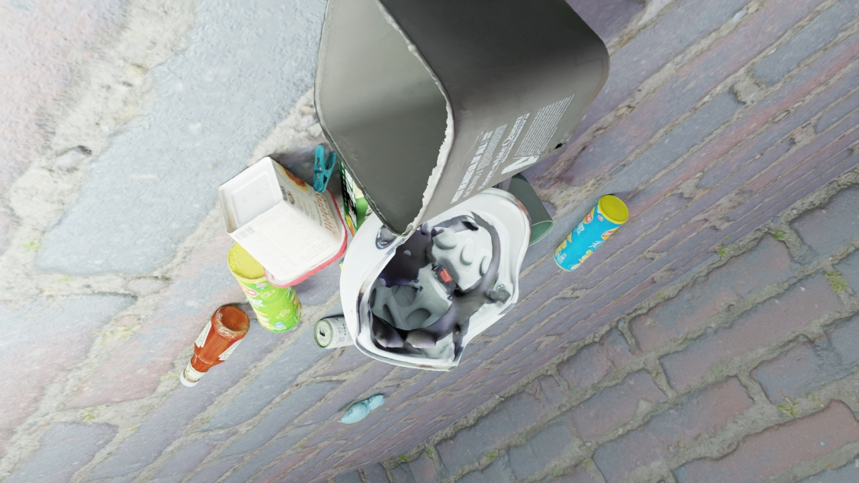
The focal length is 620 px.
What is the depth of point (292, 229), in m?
0.670
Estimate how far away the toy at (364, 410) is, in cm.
189.8
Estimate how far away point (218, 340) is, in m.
0.977
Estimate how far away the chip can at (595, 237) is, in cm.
137.4
